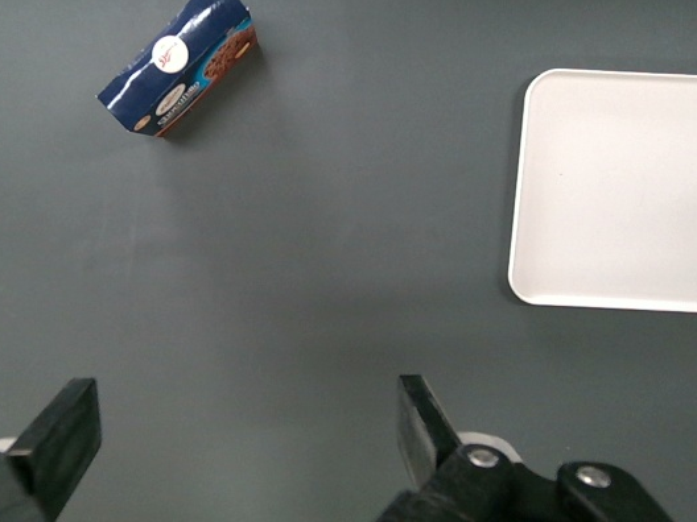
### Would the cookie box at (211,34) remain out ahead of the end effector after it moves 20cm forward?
Yes

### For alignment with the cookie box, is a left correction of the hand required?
Yes

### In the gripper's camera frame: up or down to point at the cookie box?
up

